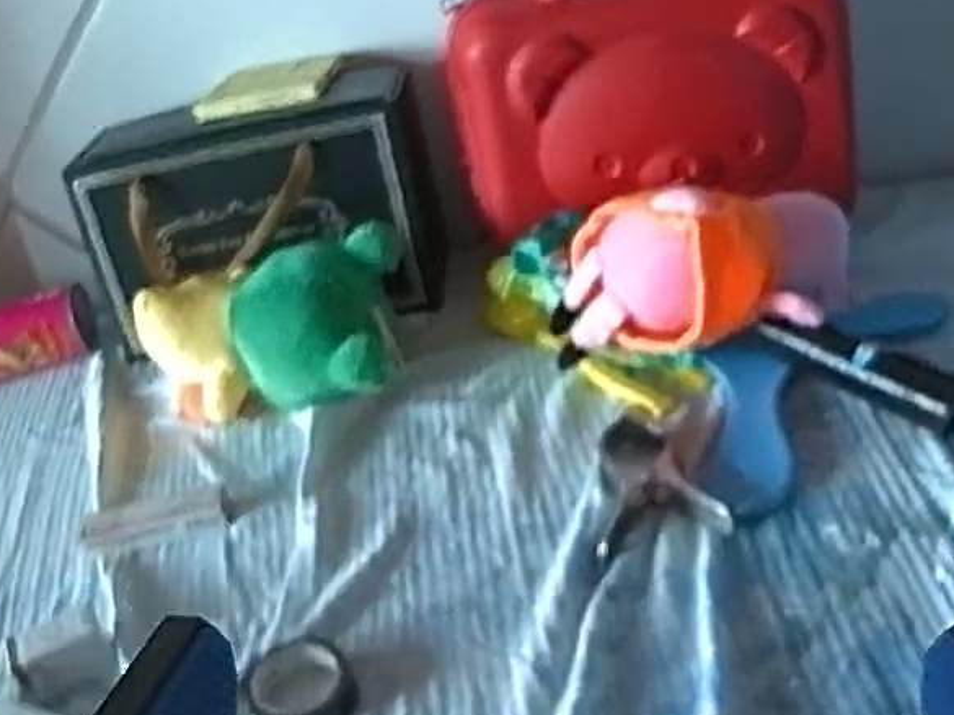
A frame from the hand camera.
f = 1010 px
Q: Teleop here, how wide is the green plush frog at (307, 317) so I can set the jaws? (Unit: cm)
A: 10.9
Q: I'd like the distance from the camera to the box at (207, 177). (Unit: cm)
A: 69.9
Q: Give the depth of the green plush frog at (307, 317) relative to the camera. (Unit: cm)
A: 63.4
